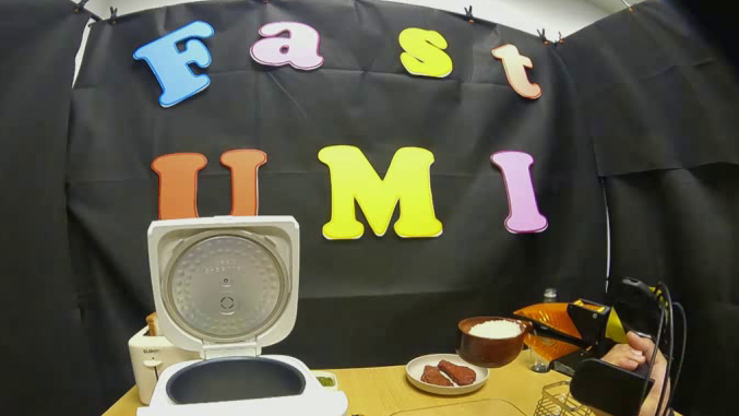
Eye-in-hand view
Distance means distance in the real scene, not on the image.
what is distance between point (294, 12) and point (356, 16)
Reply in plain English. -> Close to 20.9 cm.
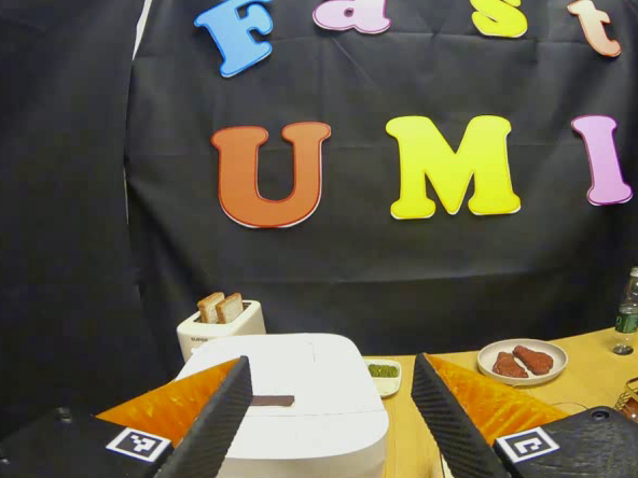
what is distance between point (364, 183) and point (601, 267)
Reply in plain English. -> Close to 75.1 cm.
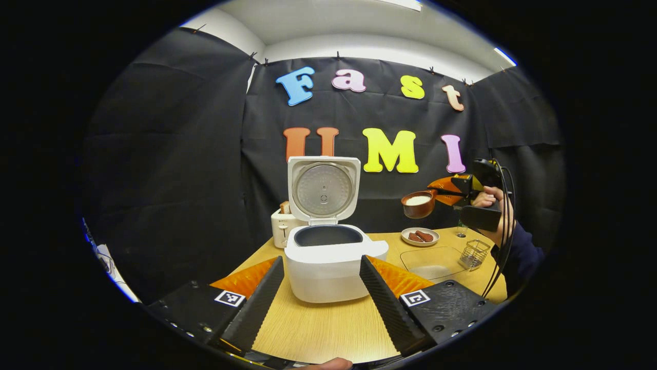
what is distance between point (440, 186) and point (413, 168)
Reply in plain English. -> Close to 65.8 cm.
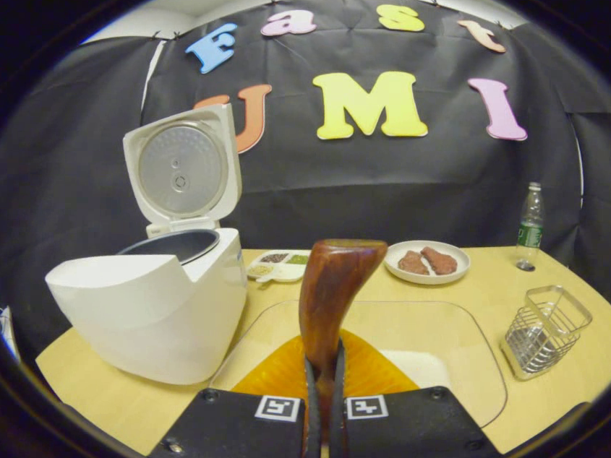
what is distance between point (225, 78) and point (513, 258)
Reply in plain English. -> Close to 114.3 cm.
